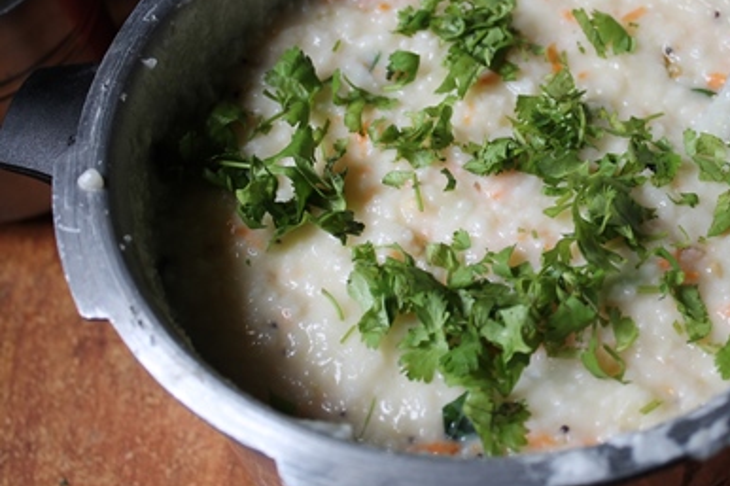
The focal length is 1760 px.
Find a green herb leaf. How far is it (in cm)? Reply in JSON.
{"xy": [604, 33], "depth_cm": 39.0}
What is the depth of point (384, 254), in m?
0.363
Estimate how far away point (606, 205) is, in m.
0.355
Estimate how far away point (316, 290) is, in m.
0.361
